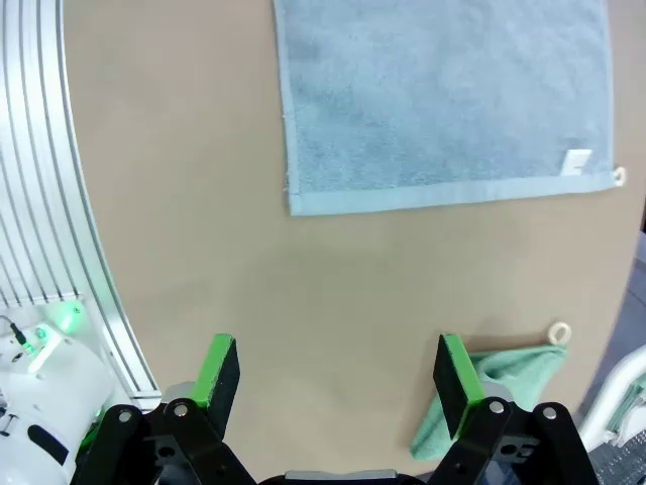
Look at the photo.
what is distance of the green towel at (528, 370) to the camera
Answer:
~361 mm
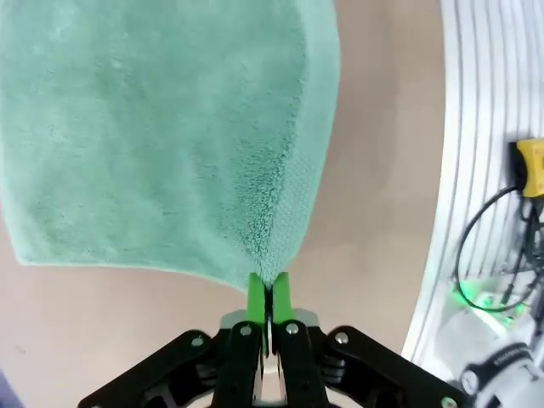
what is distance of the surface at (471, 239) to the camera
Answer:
~396 mm
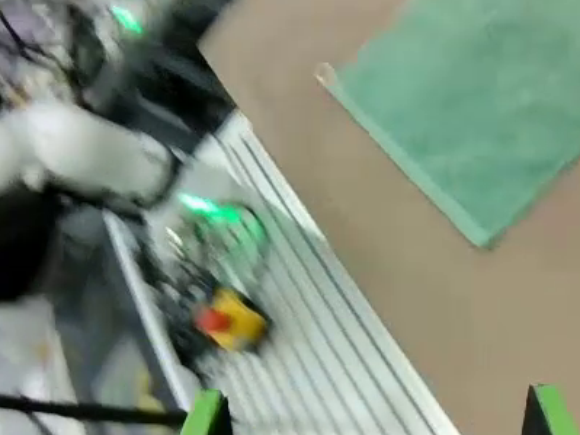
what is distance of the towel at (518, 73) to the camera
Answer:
~519 mm
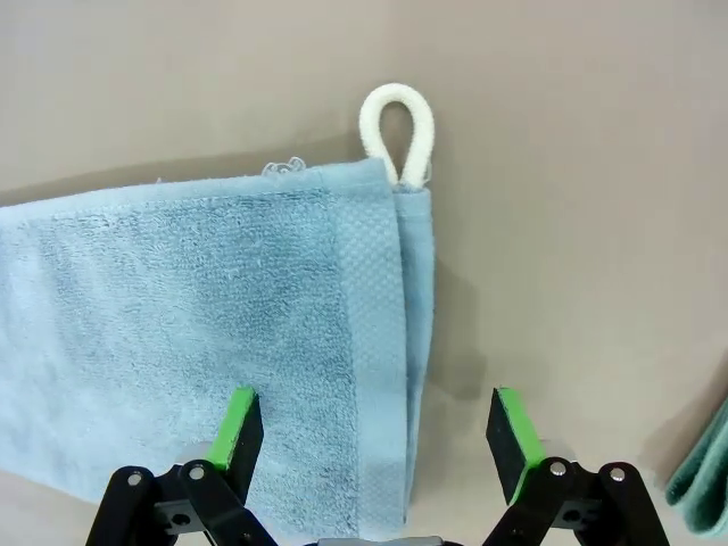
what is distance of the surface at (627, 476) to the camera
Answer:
~78 mm
